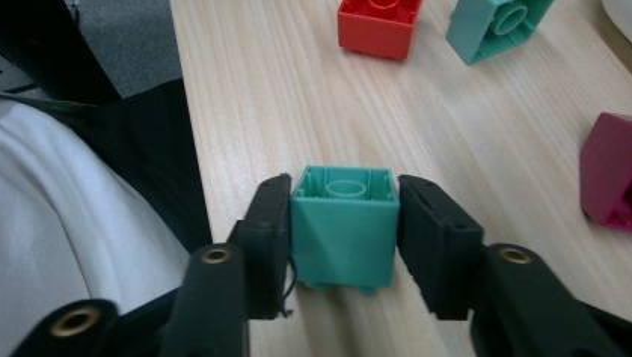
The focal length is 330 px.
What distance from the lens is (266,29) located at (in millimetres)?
165

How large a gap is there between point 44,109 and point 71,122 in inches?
0.68

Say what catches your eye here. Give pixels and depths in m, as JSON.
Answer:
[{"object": "teal brick", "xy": [344, 225], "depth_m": 0.088}]

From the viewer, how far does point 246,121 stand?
0.14m

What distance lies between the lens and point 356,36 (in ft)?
0.46

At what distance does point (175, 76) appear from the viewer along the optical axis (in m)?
0.97

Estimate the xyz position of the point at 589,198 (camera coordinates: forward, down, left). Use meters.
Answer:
(0.112, 0.007, -0.094)

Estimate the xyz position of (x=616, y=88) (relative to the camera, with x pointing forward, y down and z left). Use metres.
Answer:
(0.134, -0.037, -0.123)

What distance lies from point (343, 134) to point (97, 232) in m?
0.13

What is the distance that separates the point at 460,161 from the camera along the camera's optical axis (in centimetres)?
12.8

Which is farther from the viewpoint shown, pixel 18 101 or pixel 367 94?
pixel 18 101

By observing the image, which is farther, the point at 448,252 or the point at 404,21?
the point at 404,21

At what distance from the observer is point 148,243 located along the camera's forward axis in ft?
0.53

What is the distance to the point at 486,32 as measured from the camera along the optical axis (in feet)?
0.46

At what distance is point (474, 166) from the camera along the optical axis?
0.13 metres

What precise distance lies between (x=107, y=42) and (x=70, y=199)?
1.12 meters

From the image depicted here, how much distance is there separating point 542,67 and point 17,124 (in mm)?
278

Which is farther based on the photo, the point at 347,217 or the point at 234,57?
the point at 234,57
